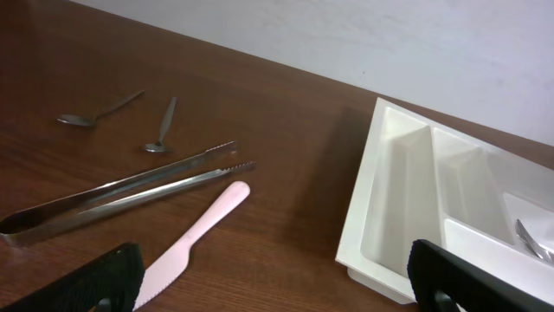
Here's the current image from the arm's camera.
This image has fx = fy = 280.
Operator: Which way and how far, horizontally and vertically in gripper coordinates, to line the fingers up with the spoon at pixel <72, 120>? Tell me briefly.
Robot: Move 0.237 m to the left and 0.031 m down.
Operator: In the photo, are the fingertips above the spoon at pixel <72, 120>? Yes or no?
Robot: No.
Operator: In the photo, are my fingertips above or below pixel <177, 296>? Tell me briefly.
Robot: The fingertips appear above pixel <177, 296> in the photo.
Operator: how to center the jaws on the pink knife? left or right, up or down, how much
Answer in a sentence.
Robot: Move the gripper 0.088 m to the left and 0.107 m down.
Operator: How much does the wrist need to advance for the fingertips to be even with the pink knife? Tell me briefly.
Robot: Around 0.090 m forward.
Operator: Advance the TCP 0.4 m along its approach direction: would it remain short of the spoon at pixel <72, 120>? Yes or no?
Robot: No
